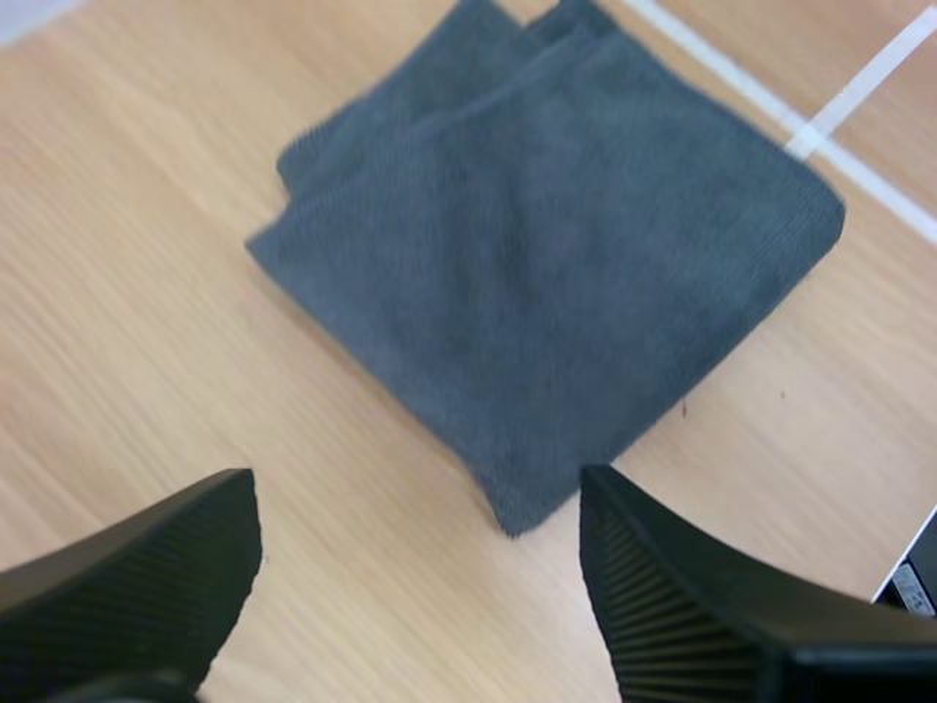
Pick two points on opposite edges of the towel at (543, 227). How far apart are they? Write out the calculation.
Real size ≈ 18.9 cm
Endpoints: (397, 69), (692, 387)
Size in the image = √((692 − 397)² + (387 − 69)²) = 434 px
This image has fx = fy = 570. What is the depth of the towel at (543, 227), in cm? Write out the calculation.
Distance from the camera = focal length × real size ÷ size in the image = 570 × 18.9 ÷ 434 = 24.8 cm
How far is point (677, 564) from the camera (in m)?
0.072
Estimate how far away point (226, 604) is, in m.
0.101
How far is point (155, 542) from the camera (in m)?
0.080
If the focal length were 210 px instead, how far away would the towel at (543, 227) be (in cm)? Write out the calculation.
Distance from the camera = focal length × real size ÷ size in the image = 210 × 18.9 ÷ 434 = 9.1 cm
